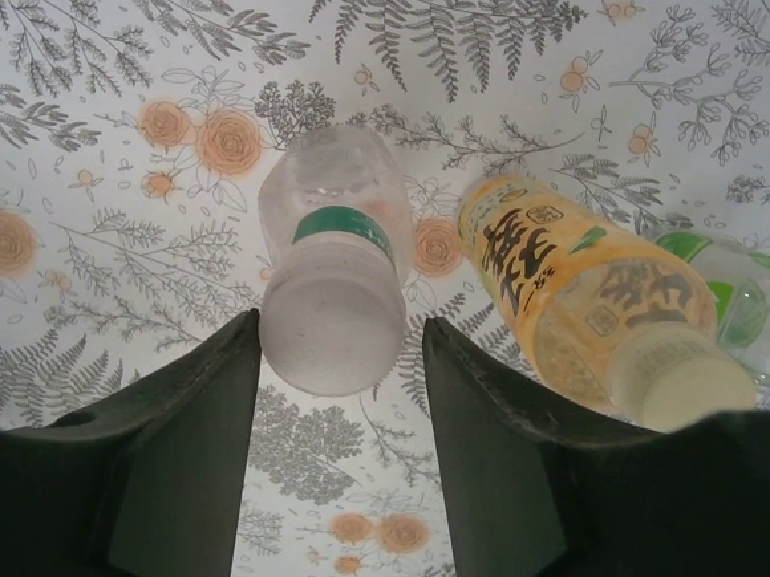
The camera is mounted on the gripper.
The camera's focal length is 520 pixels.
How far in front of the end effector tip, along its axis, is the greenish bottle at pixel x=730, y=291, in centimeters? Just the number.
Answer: 6.9
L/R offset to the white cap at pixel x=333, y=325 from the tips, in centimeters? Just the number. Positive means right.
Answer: -0.2
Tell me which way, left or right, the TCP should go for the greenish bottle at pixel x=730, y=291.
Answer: right
